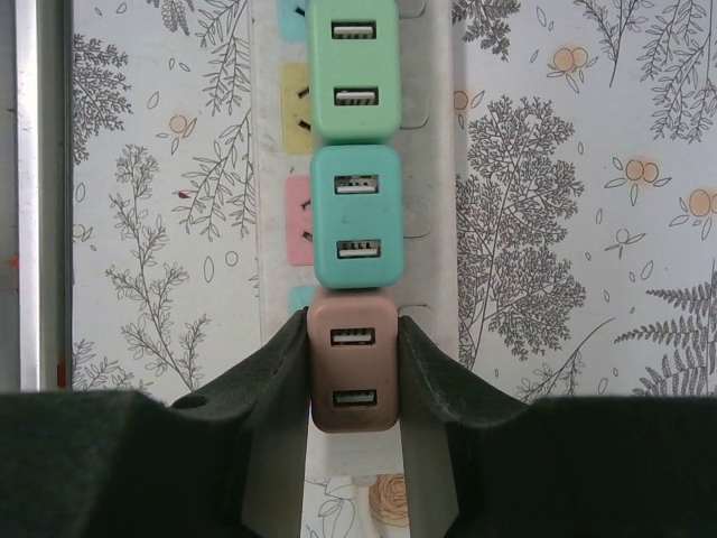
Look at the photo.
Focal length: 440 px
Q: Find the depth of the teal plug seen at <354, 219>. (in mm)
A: 123 mm.
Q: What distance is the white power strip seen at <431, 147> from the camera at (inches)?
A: 6.7 in.
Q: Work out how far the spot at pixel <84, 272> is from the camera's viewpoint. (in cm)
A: 19.2 cm.
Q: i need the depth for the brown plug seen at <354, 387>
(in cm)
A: 12.5 cm.
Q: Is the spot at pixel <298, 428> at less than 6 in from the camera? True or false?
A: True.
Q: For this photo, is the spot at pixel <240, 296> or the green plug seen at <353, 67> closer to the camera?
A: The green plug seen at <353, 67>.
